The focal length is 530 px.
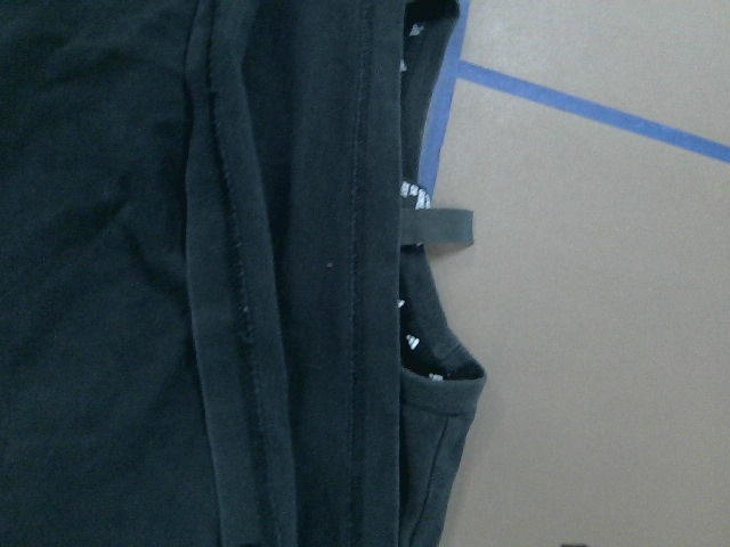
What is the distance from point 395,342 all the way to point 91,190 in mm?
140

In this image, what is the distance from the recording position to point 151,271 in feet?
0.704

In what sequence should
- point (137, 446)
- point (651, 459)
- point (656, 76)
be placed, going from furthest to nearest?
1. point (656, 76)
2. point (651, 459)
3. point (137, 446)

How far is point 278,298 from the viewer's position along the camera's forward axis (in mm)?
222

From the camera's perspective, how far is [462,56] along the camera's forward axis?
0.265 metres

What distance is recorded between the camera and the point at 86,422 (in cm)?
20.1

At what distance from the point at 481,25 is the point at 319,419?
21.0 cm

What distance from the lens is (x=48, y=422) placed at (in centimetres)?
19.9

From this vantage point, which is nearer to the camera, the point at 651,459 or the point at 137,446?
the point at 137,446

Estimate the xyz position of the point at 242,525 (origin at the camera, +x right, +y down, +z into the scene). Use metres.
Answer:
(-0.048, 0.098, 0.204)

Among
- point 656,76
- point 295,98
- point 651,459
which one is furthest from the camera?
point 656,76

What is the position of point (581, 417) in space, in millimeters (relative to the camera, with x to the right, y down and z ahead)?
(102, 69, 251)

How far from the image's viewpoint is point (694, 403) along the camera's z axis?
0.865 ft

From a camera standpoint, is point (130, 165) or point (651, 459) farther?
point (651, 459)

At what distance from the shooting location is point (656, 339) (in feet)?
0.870

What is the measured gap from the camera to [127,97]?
22.2 cm

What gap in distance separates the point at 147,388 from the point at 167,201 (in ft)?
0.250

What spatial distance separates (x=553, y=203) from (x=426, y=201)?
0.233 ft

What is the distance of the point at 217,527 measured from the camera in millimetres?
205

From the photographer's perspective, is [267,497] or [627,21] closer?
[267,497]

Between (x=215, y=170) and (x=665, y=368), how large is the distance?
9.27 inches

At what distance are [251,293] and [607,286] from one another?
174 millimetres

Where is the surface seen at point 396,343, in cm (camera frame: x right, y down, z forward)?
(1.3, 3.1, 22.5)
